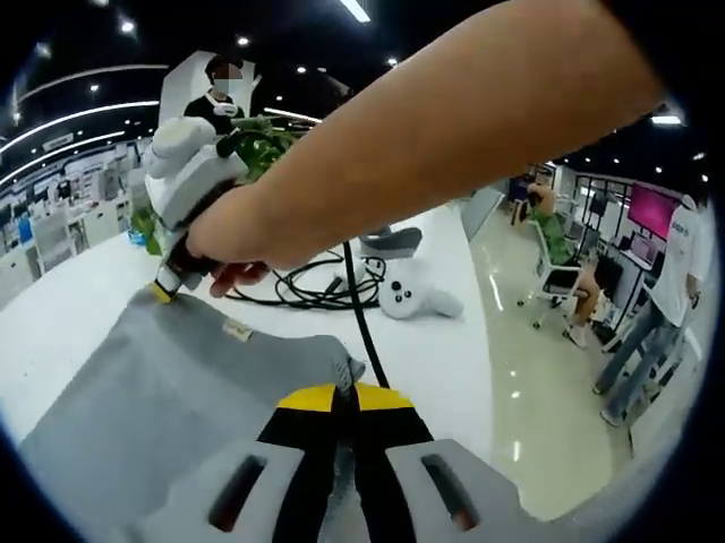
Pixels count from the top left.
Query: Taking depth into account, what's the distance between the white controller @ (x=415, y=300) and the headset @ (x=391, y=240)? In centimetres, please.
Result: Roughly 17.8 cm.
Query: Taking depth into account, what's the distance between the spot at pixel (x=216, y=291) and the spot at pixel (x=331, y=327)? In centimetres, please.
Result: Roughly 17.2 cm.
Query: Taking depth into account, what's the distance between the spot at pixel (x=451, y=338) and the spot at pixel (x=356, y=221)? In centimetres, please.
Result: Roughly 27.5 cm.
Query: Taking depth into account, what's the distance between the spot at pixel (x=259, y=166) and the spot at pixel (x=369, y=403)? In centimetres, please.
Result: Roughly 46.6 cm.
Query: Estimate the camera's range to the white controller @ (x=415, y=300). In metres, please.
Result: 0.343 m, roughly.
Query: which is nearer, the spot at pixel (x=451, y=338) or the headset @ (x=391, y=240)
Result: The spot at pixel (x=451, y=338), it seems.
